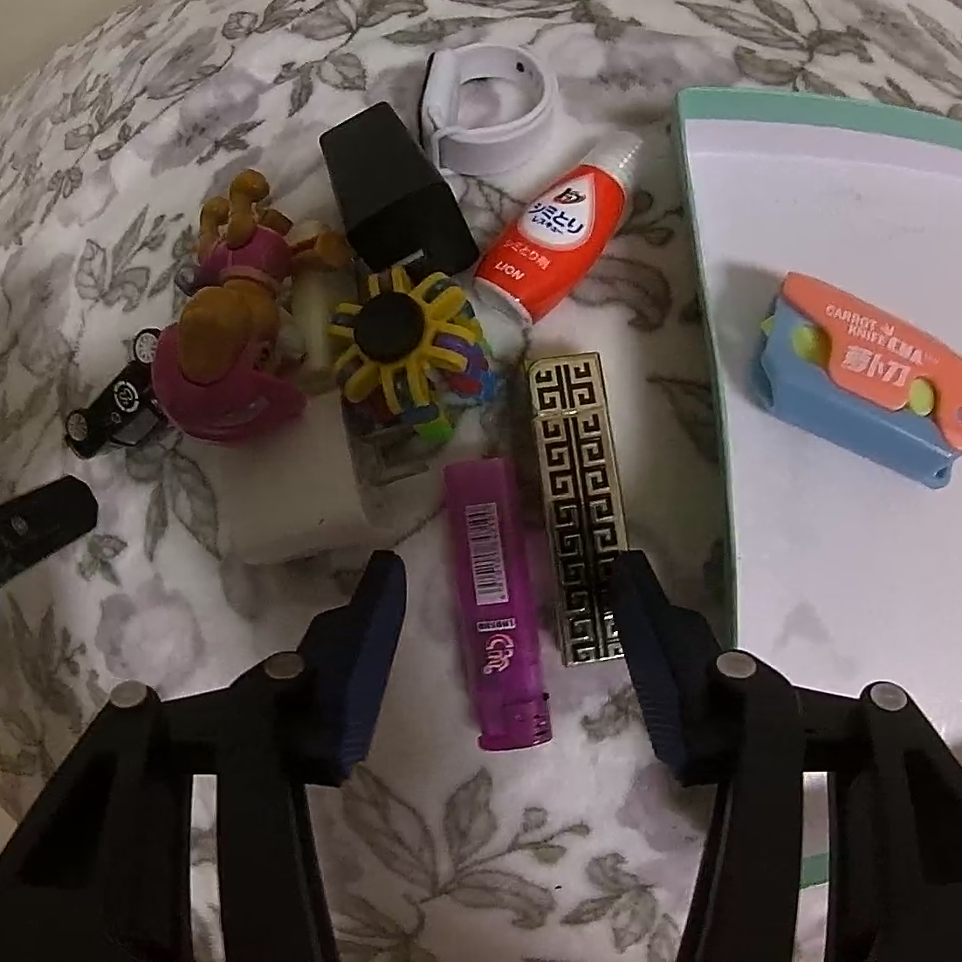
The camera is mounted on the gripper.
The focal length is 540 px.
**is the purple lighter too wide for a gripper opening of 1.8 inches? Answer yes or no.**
No.

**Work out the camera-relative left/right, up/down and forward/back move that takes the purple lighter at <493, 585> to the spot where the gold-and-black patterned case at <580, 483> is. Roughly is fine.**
Right: 1 inch, then up: 1 inch, then back: 0 inches.

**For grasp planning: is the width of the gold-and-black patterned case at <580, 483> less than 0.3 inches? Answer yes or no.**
No.

